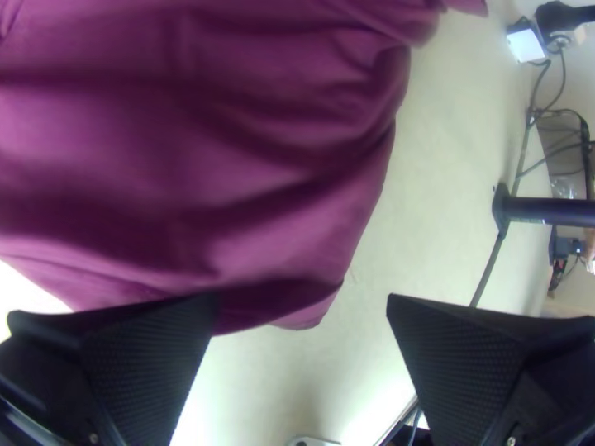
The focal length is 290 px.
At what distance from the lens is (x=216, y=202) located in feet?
0.398

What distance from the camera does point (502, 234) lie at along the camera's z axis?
0.853 feet

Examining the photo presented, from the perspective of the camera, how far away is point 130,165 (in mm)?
104

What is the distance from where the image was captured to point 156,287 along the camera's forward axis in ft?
0.373

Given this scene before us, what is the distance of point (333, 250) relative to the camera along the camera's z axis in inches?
5.65

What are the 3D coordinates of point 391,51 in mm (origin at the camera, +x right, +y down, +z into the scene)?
(62, -115, 159)

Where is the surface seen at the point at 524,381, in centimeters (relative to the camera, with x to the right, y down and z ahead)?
(4.5, 3.1, 3.6)

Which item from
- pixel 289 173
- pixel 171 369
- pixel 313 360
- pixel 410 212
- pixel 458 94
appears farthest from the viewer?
pixel 458 94

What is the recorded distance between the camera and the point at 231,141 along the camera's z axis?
0.396 feet

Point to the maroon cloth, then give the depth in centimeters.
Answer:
(182, 165), 11.3 centimeters

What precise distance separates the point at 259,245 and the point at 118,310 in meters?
0.071

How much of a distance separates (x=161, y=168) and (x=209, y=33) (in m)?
0.075

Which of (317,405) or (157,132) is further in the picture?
(317,405)

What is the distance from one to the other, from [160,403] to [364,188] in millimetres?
131

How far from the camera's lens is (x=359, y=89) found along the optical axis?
153mm

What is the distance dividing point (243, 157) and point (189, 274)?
0.056m

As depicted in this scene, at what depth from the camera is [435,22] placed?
0.569 ft

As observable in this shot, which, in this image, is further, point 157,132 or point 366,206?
point 366,206
